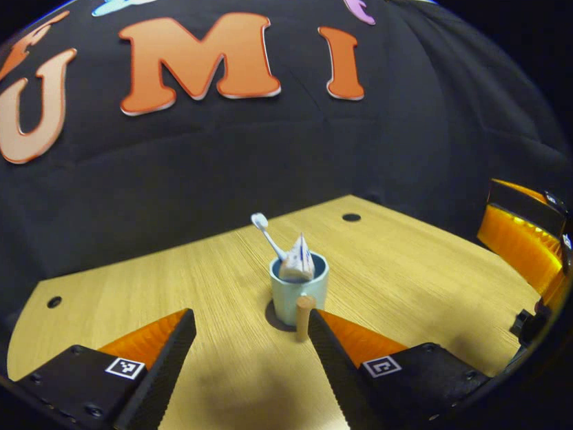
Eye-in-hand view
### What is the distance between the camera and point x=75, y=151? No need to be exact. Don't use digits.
eleven inches

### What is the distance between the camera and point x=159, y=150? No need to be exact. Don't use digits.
fifteen inches

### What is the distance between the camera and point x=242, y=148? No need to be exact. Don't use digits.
eighteen inches

